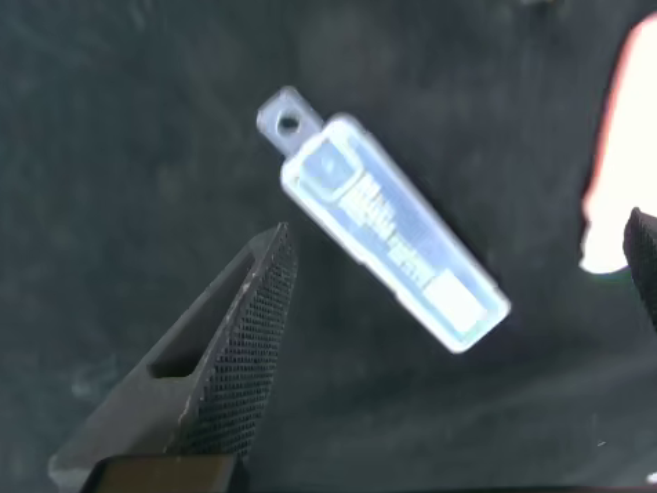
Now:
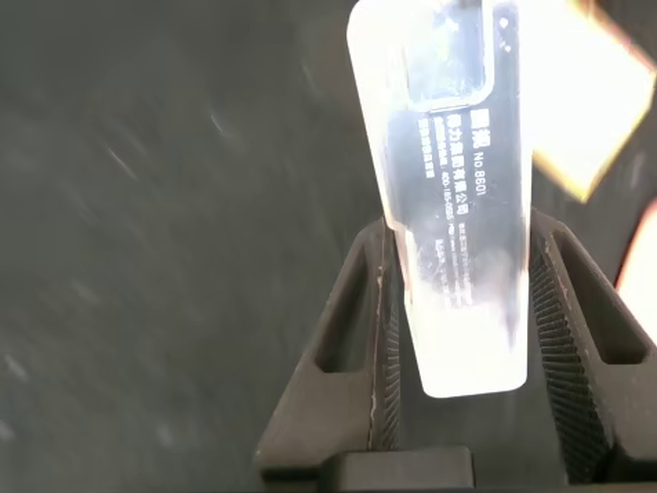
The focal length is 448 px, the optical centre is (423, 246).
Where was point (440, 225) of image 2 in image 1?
moved
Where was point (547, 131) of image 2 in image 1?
out of view
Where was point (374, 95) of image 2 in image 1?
moved
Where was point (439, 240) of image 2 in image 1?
moved
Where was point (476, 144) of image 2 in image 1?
moved
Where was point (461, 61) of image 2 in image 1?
moved
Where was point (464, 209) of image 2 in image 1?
moved
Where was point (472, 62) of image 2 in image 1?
moved
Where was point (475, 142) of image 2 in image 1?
moved
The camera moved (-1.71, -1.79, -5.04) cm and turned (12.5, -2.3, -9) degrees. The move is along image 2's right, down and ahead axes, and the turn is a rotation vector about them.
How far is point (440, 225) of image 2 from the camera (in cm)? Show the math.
Match in image 1: it moved, so can't triangulate
Estimated depth ≈ 10.7 cm
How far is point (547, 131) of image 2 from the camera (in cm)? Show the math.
Match in image 1: out of view, so can't triangulate
Estimated depth ≈ 21.5 cm
